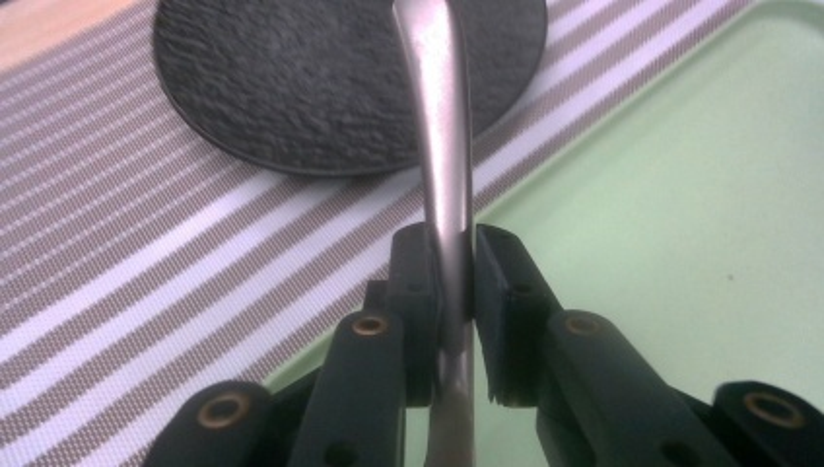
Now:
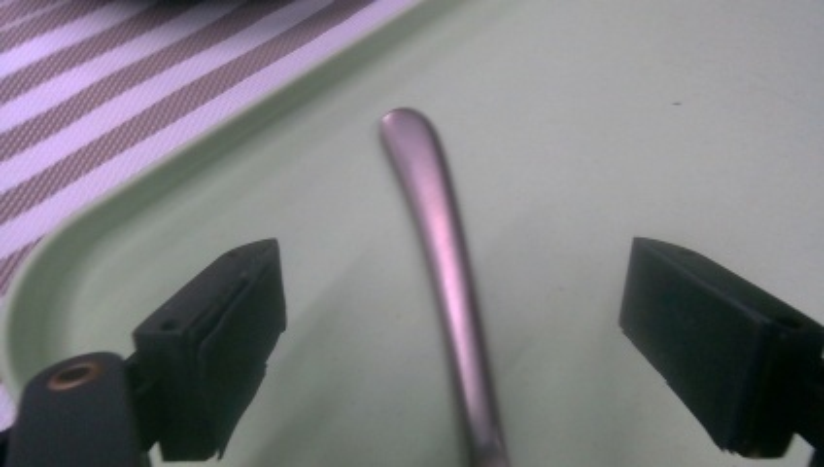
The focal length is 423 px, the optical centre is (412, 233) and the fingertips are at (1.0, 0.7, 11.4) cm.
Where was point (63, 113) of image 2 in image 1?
[246, 265]
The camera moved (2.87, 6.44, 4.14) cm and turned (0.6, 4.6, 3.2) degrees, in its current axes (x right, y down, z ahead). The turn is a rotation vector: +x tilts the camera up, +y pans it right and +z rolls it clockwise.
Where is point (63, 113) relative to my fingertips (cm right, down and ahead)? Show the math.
Match in image 1: (246, 265)
Lens distortion: small
Without the rotation = (246, 265) rotated by (-0.6, -4.6, -3.2) degrees = (208, 281)
Shift in y = 281 - 113 = 168 px
Pixels from centre = 281 - 233 = 48 px
Depth = (focal length × move down - pixels from centre × move ahead) / shift = (423 × 6.44 - 48 × 4.14) / 168 = (2724.12 - 198.72) / 168 = 2525.4 / 168 = 15.0 cm
Right of the camera = (x - centre x) × depth / focal length = (63 - 412) × 15.0 / 423 = -12.4 cm
Down from the camera = (y - centre y) × depth / focal length = (113 - 233) × 15.0 / 423 = -4.3 cm
From the fingertips = (right, down, depth) - fingertips = (-12.4, -4.3, 15.0) - (1.0, 0.7, 11.4) = (-13.4, -5.0, 3.6) cm
Between the fingers? no
